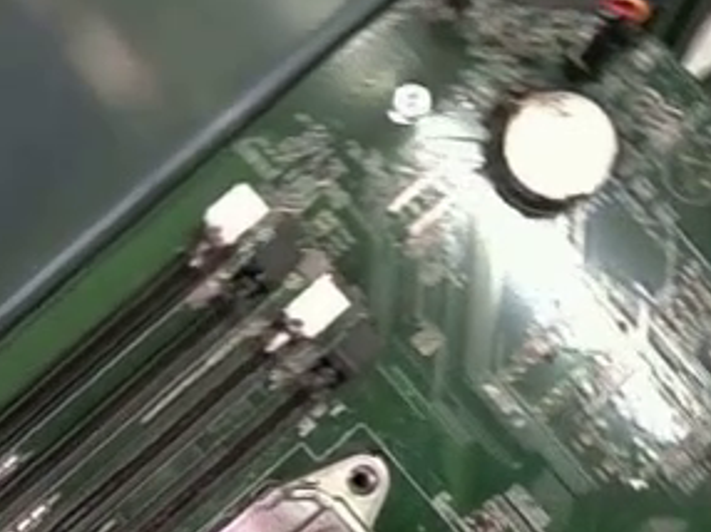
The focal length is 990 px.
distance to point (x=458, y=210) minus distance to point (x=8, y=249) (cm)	4
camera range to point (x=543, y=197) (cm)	19
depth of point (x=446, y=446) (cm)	18
